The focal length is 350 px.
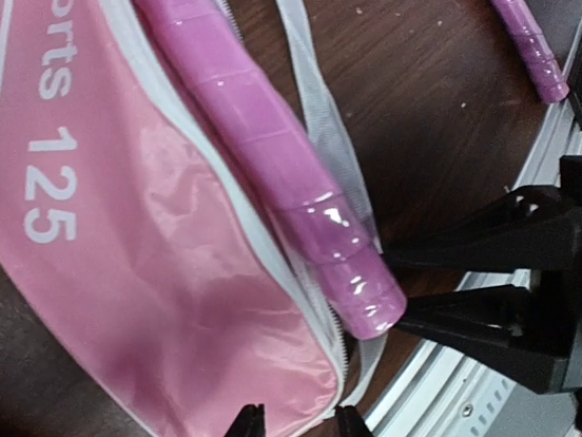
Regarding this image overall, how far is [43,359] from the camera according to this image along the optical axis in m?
0.110

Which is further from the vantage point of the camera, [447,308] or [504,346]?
[447,308]

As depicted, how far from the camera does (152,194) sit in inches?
4.68

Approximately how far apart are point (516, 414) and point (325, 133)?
287 millimetres

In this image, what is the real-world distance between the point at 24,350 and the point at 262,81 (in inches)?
5.45

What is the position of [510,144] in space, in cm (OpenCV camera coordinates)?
(15.7, -5.5, 21.8)

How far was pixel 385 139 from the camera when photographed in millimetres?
172

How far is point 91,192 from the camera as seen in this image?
0.115m

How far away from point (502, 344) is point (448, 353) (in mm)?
89

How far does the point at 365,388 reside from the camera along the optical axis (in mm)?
169

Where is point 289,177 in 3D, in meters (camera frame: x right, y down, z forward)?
(-0.001, -0.014, 0.126)

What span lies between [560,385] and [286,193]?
13.2 cm

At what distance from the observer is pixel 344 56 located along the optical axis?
162 millimetres

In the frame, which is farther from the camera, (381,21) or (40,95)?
(381,21)

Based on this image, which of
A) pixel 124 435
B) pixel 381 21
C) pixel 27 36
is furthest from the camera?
pixel 381 21

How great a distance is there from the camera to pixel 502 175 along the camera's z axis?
0.214 m

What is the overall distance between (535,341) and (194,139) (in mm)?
149

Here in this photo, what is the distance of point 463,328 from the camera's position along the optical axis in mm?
127

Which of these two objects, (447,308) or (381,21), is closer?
(447,308)

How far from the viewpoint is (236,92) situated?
118 mm

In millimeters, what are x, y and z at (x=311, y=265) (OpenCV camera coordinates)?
(8, 18, 136)

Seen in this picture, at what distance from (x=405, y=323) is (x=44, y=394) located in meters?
0.156

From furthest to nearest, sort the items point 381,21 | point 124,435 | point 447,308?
point 381,21 > point 447,308 > point 124,435
